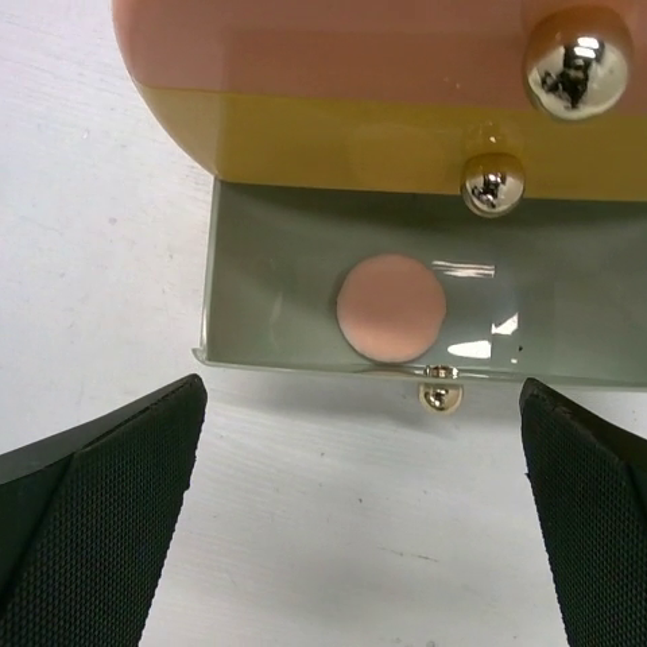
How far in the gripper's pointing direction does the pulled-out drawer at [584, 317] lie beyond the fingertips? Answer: 104 mm.
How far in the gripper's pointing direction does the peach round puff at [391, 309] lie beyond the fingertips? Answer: 106 mm.
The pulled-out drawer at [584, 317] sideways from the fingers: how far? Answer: 113 mm right.
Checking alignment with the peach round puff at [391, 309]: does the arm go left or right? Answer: Right.
